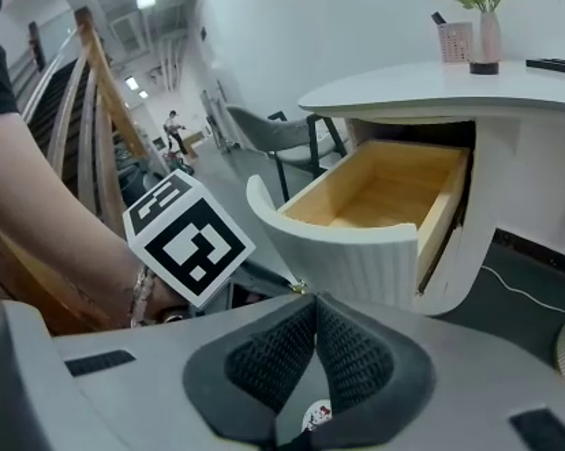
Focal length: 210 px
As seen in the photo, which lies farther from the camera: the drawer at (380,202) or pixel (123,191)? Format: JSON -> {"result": "pixel (123,191)"}
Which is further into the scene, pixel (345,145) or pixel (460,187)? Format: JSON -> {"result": "pixel (345,145)"}
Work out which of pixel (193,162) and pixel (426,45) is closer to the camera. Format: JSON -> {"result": "pixel (426,45)"}
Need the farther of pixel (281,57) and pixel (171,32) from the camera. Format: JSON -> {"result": "pixel (171,32)"}
